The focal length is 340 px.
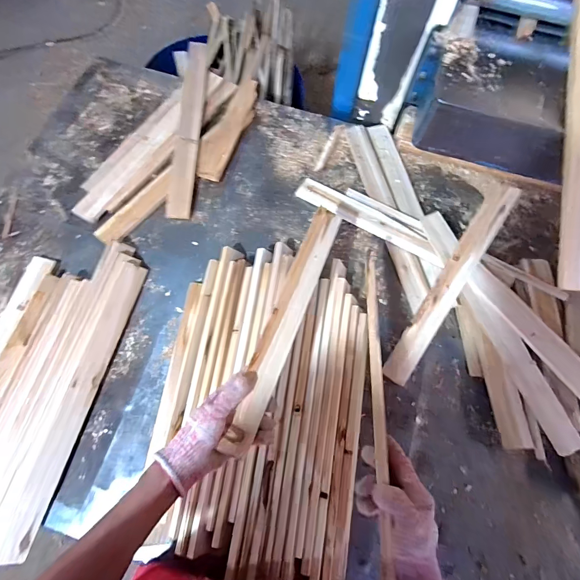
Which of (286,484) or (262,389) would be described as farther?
(286,484)

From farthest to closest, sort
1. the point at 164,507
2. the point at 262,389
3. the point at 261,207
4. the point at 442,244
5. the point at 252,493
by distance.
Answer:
the point at 261,207 > the point at 442,244 > the point at 252,493 > the point at 262,389 > the point at 164,507

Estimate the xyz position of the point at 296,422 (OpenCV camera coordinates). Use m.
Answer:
(0.013, 0.230, 0.616)

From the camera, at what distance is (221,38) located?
3.747 ft

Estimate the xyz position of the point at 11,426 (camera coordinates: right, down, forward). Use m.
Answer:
(-0.471, 0.229, 0.610)

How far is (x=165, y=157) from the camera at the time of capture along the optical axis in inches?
31.26

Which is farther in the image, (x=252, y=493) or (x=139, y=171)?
(x=139, y=171)

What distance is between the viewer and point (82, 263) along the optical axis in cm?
73.8

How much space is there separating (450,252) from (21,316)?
0.855 metres

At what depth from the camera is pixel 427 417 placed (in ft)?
2.158

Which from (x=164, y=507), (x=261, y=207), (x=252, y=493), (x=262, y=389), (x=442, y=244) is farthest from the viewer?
(x=261, y=207)

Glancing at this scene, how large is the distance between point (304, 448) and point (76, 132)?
88.1cm

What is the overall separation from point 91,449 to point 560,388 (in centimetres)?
83.9

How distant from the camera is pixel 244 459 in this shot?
599mm

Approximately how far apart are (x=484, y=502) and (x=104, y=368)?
0.732 meters

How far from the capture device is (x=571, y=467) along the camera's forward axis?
0.617 m

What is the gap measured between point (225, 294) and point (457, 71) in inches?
23.25

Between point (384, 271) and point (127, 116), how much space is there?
2.436 feet

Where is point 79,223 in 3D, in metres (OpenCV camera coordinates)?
(-0.461, -0.149, 0.762)

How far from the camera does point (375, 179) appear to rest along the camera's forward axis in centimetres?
79.3

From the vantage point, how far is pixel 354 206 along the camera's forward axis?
764mm

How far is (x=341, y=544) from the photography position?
1.840ft

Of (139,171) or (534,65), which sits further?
(139,171)
